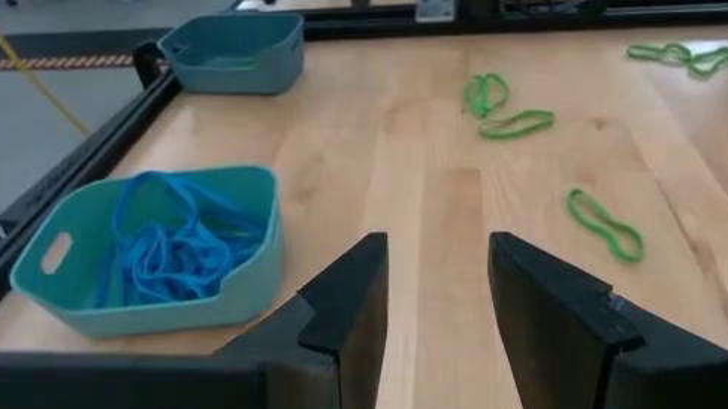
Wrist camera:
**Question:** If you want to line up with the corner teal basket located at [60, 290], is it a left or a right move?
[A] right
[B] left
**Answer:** B

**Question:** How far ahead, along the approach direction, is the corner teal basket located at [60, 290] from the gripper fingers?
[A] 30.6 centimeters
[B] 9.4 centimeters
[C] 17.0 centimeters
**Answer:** C

